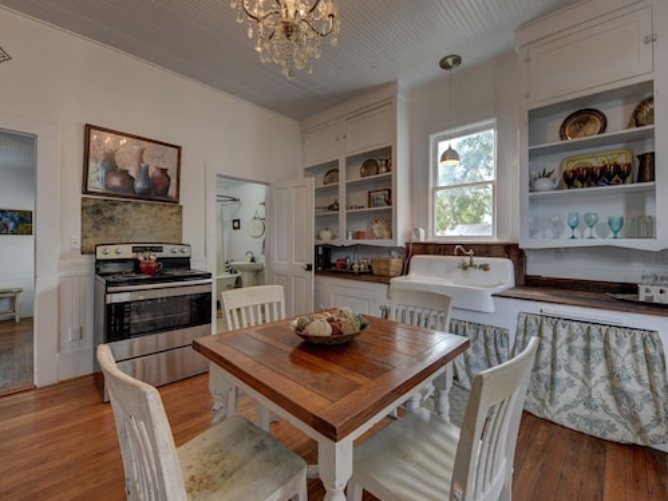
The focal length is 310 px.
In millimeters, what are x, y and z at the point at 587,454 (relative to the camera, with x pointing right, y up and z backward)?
(1464, -1175, -1759)

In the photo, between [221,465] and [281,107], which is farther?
[281,107]

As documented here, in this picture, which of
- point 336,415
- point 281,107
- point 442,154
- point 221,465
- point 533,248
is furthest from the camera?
point 281,107

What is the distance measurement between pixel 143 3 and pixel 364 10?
5.41ft

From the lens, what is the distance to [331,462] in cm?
86

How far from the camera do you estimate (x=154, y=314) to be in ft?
8.48

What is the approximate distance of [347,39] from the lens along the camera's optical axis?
261 cm

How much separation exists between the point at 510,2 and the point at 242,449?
3.20 m

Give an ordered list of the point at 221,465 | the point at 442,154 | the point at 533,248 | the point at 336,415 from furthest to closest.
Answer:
the point at 442,154
the point at 533,248
the point at 221,465
the point at 336,415

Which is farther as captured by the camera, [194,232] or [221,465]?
[194,232]

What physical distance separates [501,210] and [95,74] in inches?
155

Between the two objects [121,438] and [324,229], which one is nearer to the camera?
[121,438]

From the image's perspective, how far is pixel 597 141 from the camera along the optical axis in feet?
7.26

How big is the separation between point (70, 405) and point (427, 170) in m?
3.75

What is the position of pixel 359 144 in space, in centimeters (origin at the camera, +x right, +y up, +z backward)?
(31, 128, -362)

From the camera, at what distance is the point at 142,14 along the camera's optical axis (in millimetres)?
2376

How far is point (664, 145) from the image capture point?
6.19 feet

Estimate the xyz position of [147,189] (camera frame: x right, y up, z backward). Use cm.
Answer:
(-184, 61, -306)

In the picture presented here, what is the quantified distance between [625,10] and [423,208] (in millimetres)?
2058

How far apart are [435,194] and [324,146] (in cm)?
162

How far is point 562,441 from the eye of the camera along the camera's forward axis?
1.87 meters

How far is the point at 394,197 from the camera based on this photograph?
3308 mm

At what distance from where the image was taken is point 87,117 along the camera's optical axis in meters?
2.74
